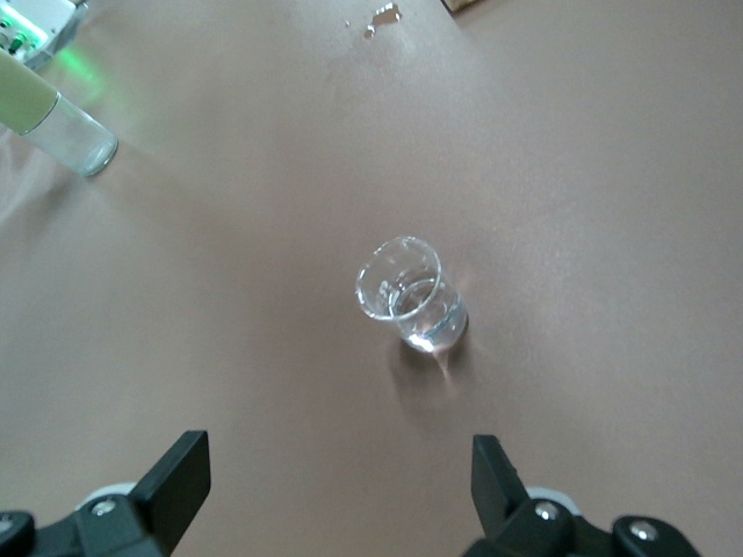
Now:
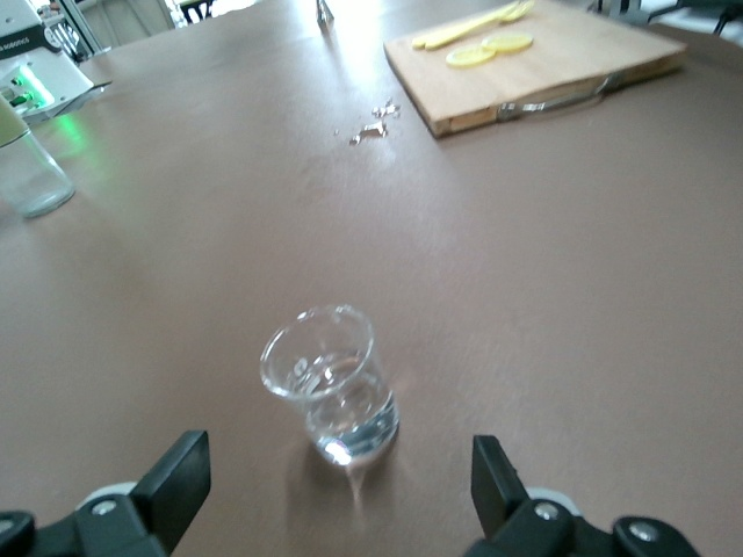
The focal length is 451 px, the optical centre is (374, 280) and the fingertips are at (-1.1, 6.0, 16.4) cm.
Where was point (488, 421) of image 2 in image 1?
[538, 302]
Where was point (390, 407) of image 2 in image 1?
[459, 303]
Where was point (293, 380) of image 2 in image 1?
[380, 298]
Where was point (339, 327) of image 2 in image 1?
[408, 252]
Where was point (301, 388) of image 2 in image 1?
[387, 302]
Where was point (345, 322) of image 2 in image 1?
[413, 248]
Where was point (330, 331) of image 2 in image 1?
[401, 256]
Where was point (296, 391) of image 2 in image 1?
[386, 307]
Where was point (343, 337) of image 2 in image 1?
[413, 258]
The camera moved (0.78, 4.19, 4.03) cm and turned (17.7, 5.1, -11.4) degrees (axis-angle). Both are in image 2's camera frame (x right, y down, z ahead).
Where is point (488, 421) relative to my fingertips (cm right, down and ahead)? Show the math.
In image 1: (538, 302)
Lens distortion: small
Without the rotation = (538, 302) rotated by (-17.7, -5.1, 11.4) degrees = (482, 476)
Disparity in y = 476 - 421 = 55 px
Pixels from centre = 476 - 280 = 196 px
Depth = (focal length × move down - pixels from centre × move ahead) / disparity = (451 × 4.19 - 196 × 4.03) / 55 = (1889.69 - 789.88) / 55 = 1099.81 / 55 = 20.0 cm
Right of the camera = (x - centre x) × depth / focal length = (488 - 374) × 20.0 / 451 = 5.1 cm
Down from the camera = (y - centre y) × depth / focal length = (421 - 280) × 20.0 / 451 = 6.3 cm
From the fingertips = (right, down, depth) - fingertips = (5.1, 6.3, 20.0) - (-1.1, 6.0, 16.4) = (6.2, 0.3, 3.6) cm
Between the fingers? no
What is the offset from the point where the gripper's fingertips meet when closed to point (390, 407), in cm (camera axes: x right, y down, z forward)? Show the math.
In image 1: (459, 303)
Lens distortion: small
Without the rotation = (459, 303) rotated by (-17.7, -5.1, 11.4) degrees = (402, 461)
Disparity in y = 461 - 407 = 54 px
Pixels from centre = 461 - 280 = 181 px
Depth = (focal length × move down - pixels from centre × move ahead) / disparity = (451 × 4.19 - 181 × 4.03) / 54 = (1889.69 - 729.43) / 54 = 1160.26 / 54 = 21.5 cm
Right of the camera = (x - centre x) × depth / focal length = (390 - 374) × 21.5 / 451 = 0.8 cm
Down from the camera = (y - centre y) × depth / focal length = (407 - 280) × 21.5 / 451 = 6.1 cm
From the fingertips = (right, down, depth) - fingertips = (0.8, 6.1, 21.5) - (-1.1, 6.0, 16.4) = (1.9, 0.1, 5.1) cm
Between the fingers? no
